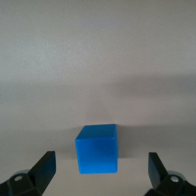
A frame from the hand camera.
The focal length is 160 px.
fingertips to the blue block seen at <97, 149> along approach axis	0.035 m
